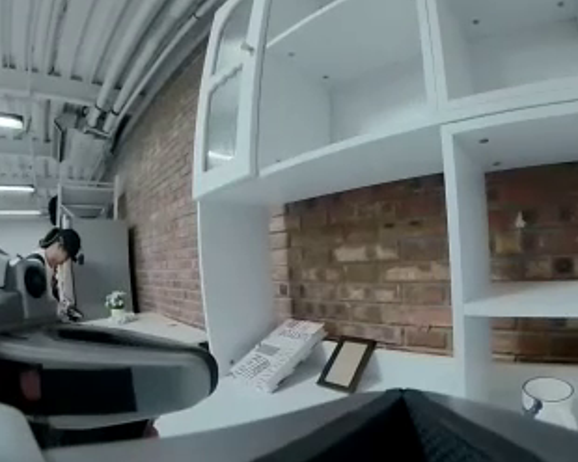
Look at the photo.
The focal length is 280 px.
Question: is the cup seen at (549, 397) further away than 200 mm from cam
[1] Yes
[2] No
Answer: 1

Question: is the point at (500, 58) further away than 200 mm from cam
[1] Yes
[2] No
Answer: 1

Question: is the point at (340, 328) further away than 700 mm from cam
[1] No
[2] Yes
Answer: 2

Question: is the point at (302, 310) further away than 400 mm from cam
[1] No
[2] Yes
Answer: 2

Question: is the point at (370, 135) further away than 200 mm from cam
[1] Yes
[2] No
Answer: 1

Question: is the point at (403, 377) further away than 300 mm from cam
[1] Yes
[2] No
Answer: 1

